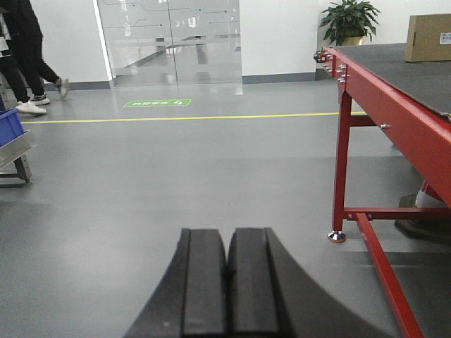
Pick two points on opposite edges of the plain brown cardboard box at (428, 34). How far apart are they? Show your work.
Physical size ≈ 16.5 cm
Edges: (428, 15), (428, 61)
Size in the image = 61 − 15 = 46 px
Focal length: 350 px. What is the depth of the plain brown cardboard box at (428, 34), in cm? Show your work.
Depth = focal length × physical size ÷ size in the image = 350 × 16.5 ÷ 46 = 125.5 cm
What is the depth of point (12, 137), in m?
2.005
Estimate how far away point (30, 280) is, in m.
1.472
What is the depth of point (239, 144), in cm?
275.0
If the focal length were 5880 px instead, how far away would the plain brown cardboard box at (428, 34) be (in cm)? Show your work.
Depth = focal length × physical size ÷ size in the image = 5880 × 16.5 ÷ 46 = 2109.1 cm
